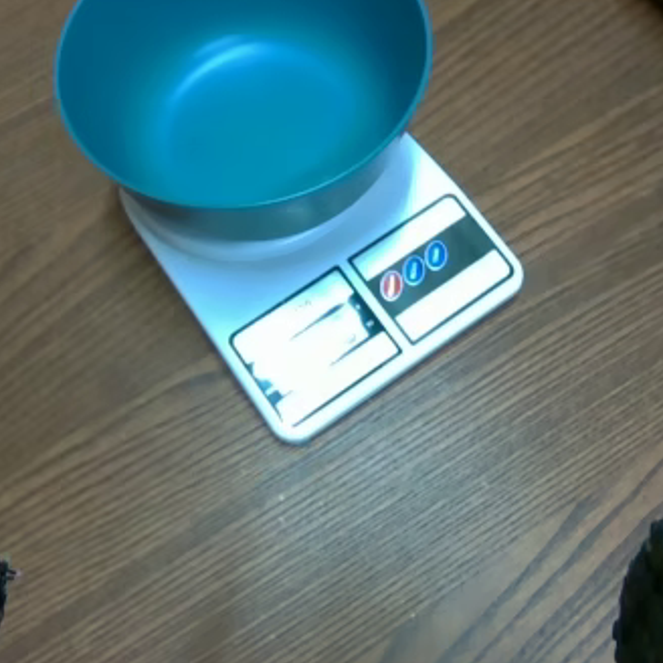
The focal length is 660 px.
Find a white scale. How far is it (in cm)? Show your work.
Position in the image: (330, 304)
Opposite edges: (203, 325), (439, 168)
Span in pixels = √((439 − 203)² + (325 − 168)²) = 283 px
True span ≈ 15.0 cm
Depth = focal length × true span / span in pixels = 660 × 15.0 / 283 = 35.0 cm
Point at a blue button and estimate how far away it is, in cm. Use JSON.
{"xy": [437, 255], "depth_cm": 33.7}
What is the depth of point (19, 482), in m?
0.327
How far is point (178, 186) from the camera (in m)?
0.338
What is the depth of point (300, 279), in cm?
33.3
